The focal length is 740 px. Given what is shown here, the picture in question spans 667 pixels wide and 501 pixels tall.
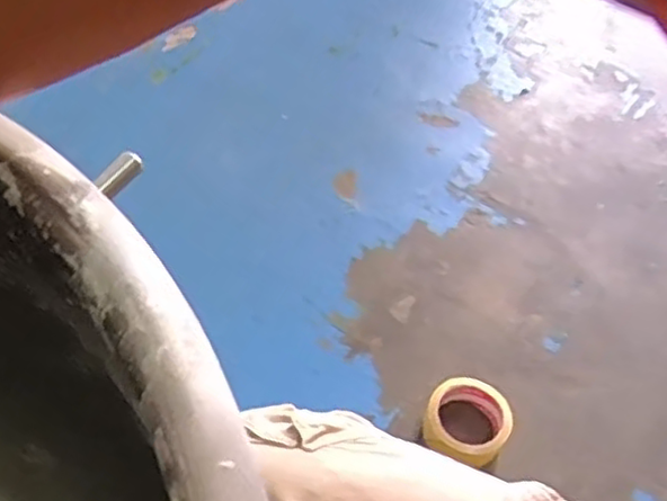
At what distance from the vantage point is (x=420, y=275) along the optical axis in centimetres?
107.9

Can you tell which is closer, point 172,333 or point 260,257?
point 172,333

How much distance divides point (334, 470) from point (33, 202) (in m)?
0.412

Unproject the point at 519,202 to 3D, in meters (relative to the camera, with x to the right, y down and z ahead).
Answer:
(0.288, -0.074, 1.196)

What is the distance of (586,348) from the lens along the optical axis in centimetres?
104.5

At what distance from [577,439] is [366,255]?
1.227 feet

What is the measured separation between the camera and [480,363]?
1.003 meters

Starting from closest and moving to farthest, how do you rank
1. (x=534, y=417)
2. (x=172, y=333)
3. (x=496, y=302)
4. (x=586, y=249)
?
(x=172, y=333)
(x=534, y=417)
(x=496, y=302)
(x=586, y=249)

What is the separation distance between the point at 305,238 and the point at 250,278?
0.112 meters

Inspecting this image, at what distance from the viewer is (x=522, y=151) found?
1.285 m

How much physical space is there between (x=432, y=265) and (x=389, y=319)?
0.114 m

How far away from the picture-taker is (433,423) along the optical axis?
0.901m

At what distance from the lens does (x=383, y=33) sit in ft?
4.325

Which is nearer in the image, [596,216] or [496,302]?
[496,302]

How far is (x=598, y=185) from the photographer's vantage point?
49.75 inches

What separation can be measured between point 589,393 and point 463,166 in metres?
0.412

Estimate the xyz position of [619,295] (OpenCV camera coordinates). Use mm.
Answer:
(412, 67, 1121)

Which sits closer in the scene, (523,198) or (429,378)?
(429,378)

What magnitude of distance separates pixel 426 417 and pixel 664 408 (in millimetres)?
333

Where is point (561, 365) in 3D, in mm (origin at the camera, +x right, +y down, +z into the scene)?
(305, 156, 1024)

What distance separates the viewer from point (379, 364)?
38.96 inches

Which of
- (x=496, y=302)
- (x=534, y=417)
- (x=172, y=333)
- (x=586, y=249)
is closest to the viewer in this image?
(x=172, y=333)

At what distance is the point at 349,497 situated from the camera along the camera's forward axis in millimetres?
557
